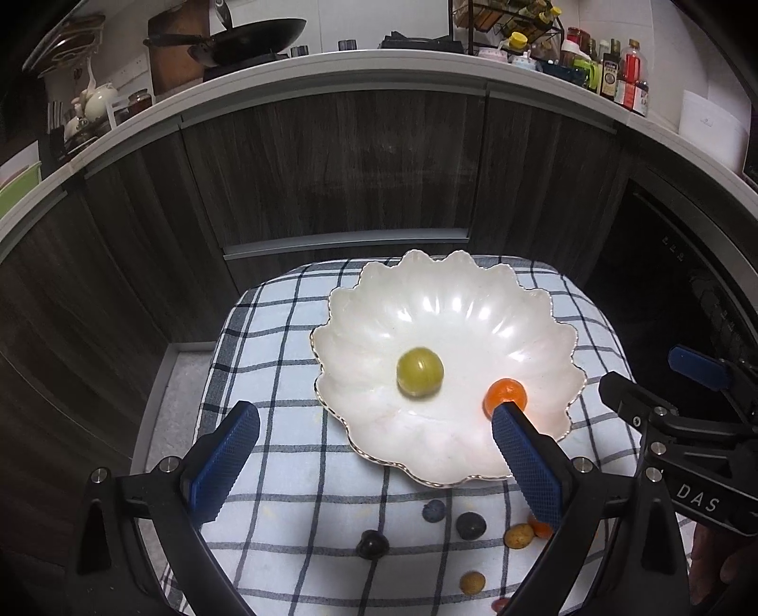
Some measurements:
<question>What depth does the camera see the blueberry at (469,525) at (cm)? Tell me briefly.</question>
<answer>The blueberry at (469,525) has a depth from the camera of 19.6cm.</answer>
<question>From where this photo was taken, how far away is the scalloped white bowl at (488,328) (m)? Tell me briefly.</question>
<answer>The scalloped white bowl at (488,328) appears at a camera distance of 0.357m.</answer>
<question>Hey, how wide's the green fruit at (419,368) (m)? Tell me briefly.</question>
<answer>A grasp on the green fruit at (419,368) requires a jaw opening of about 0.047m.</answer>
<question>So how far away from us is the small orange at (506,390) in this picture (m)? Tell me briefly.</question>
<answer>From where the picture was taken, the small orange at (506,390) is about 0.263m away.</answer>
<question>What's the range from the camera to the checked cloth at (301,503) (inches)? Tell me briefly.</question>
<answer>Along the camera's viewing axis, the checked cloth at (301,503) is 9.1in out.</answer>
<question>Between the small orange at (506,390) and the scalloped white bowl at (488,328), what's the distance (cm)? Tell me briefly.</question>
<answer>The small orange at (506,390) and the scalloped white bowl at (488,328) are 11.3cm apart.</answer>
